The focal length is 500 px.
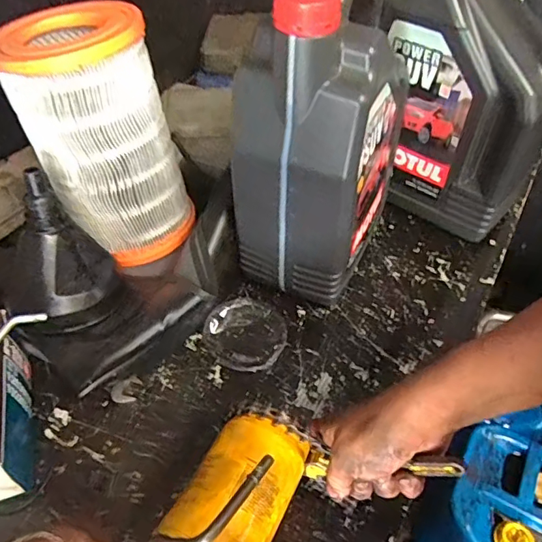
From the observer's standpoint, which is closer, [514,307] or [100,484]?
[100,484]

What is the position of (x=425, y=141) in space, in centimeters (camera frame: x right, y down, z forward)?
(19.8, -16.5, 64.2)

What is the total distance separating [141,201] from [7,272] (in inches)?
8.51

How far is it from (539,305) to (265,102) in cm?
27.9

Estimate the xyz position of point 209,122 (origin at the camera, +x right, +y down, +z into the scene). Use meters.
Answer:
(-0.097, -0.234, 0.791)

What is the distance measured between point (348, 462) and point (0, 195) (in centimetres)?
54.6

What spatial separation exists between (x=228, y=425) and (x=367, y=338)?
0.763 ft

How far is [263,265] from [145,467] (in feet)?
0.855

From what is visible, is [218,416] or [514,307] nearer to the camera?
[218,416]

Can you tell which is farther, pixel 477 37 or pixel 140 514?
pixel 477 37

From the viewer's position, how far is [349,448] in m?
0.369

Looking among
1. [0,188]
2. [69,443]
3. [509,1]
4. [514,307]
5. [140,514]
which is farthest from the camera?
[514,307]

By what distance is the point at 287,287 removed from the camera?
2.035ft

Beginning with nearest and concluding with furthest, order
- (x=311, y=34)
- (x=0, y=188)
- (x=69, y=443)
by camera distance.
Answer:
1. (x=311, y=34)
2. (x=69, y=443)
3. (x=0, y=188)

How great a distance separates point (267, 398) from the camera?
544mm

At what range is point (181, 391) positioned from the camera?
0.549 meters

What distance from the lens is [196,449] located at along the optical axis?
50.3 cm

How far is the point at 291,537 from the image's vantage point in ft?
1.468

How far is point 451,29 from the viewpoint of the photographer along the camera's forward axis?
54.4 cm

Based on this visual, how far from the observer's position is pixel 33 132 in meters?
0.534

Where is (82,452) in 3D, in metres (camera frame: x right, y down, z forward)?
(-0.191, 0.184, 0.505)

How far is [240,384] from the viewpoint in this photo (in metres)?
0.553

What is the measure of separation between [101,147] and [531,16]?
0.508m
